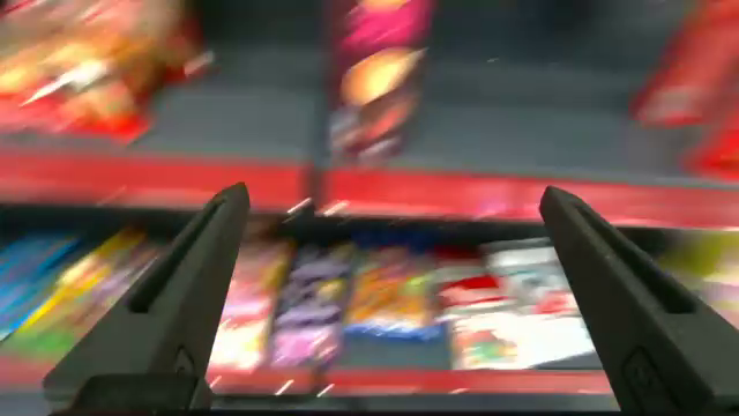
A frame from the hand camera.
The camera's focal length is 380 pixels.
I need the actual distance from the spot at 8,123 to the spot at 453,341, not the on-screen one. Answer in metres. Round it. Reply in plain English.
distance from the spot at 8,123 to the spot at 453,341 is roughly 0.66 metres
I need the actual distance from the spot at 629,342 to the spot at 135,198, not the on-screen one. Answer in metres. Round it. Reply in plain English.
distance from the spot at 629,342 to the spot at 135,198 is roughly 0.38 metres
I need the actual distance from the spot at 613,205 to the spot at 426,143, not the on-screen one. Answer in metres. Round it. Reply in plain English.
distance from the spot at 613,205 to the spot at 426,143 is roughly 0.19 metres
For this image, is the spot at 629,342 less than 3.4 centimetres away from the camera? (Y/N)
N.
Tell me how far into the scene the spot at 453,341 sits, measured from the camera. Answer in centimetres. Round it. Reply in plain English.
The camera sees the spot at 453,341 at a depth of 67 centimetres.
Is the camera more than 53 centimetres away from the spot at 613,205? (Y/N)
N.
